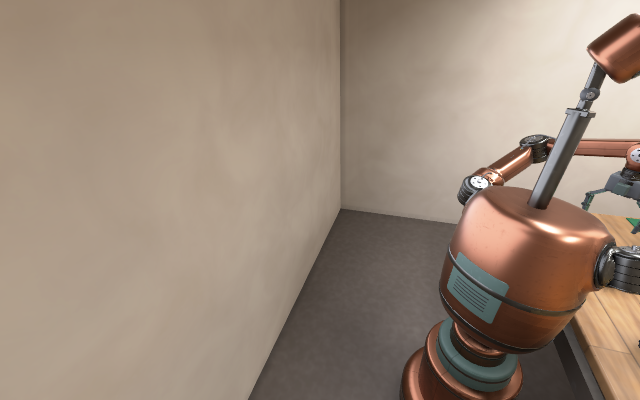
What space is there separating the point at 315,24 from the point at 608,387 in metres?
2.117

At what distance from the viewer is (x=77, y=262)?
0.652 m

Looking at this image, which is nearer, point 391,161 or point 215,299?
point 215,299

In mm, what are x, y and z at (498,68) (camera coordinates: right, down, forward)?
(1312, -966, 2148)

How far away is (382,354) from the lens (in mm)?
1755

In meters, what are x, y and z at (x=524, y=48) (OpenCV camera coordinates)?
(1.431, -1.061, 2.047)

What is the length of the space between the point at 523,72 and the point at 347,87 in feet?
4.287

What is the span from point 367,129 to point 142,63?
214.5 cm

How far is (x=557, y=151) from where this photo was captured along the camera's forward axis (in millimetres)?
811

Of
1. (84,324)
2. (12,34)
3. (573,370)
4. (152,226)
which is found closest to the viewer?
(12,34)

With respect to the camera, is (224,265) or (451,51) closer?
(224,265)

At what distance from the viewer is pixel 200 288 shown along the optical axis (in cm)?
107.4

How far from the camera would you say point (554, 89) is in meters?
2.108

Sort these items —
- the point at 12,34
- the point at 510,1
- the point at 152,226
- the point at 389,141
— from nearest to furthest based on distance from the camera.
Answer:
1. the point at 12,34
2. the point at 152,226
3. the point at 510,1
4. the point at 389,141

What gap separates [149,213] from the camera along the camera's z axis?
2.687 feet

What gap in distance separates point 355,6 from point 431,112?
3.337 ft

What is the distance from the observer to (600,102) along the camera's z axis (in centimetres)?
206.4

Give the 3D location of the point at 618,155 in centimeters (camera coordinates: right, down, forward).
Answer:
(104.0, -15.5, 101.8)

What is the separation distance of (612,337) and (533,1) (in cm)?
202.9

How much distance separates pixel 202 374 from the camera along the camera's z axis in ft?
3.779

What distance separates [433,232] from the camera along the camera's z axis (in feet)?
9.062

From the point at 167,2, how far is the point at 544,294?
1306 mm

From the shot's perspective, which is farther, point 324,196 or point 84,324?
point 324,196
